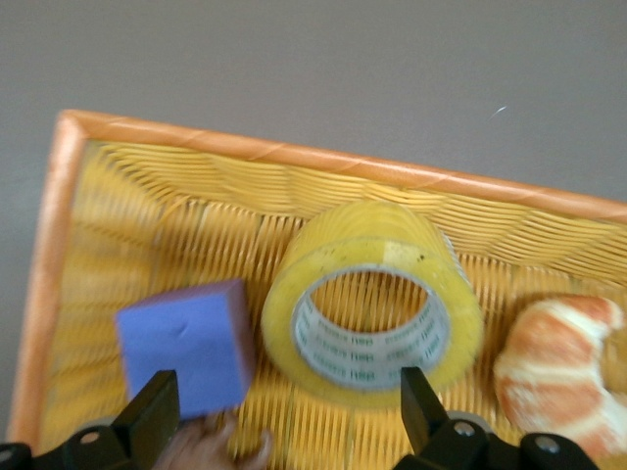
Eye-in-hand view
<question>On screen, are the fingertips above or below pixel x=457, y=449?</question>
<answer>above</answer>
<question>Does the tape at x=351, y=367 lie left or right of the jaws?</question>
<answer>right</answer>
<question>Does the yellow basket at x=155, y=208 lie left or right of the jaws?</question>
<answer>left</answer>
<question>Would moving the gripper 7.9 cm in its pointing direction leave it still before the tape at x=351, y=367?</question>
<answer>no</answer>
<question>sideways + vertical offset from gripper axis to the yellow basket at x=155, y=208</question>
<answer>94 mm to the left, 68 mm up</answer>
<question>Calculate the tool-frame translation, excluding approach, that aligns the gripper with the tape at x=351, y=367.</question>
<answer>32 mm to the right, 24 mm down</answer>
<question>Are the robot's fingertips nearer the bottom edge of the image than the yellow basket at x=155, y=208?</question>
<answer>yes</answer>
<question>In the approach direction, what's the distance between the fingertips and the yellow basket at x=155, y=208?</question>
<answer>around 95 mm</answer>
